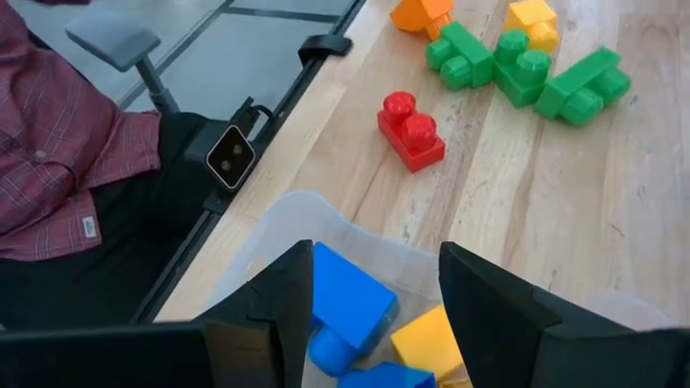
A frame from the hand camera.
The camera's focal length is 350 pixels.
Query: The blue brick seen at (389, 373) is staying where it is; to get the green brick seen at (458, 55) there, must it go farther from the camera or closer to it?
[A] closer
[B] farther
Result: [A]
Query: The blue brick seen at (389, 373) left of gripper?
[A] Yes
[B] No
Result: [B]
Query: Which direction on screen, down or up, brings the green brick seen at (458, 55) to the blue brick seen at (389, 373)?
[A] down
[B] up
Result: [A]
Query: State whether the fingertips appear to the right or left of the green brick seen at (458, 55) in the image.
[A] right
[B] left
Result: [B]
